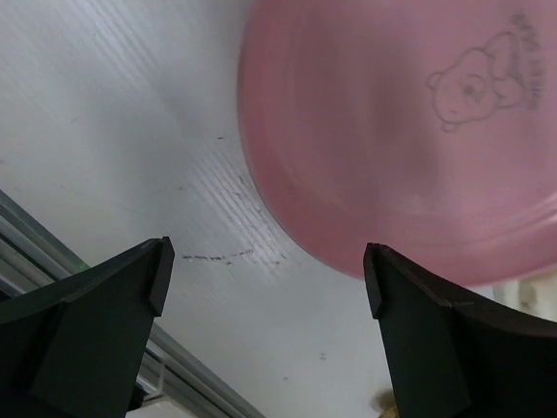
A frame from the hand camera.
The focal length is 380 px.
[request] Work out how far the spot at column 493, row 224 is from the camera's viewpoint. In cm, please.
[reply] 20.9
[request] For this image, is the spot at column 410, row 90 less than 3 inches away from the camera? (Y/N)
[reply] N
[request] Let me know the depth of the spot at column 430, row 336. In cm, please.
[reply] 9.0
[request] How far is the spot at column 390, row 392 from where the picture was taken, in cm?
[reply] 31.5
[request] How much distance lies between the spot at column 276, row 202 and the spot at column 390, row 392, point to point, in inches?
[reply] 8.6
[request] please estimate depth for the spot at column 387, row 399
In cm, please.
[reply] 31.4
